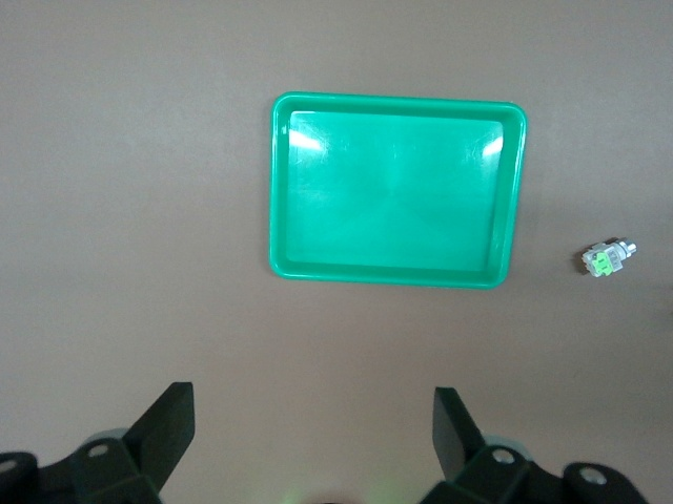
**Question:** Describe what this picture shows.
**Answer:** A shiny green rectangular tray lies on a plain greyish-beige surface with a small clear and light-green part to its right, and two black gripper fingers show at the bottom edge.

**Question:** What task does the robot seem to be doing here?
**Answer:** Probably putting a small part into a tray

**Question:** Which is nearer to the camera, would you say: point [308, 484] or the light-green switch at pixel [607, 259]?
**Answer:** light-green switch at pixel [607, 259]

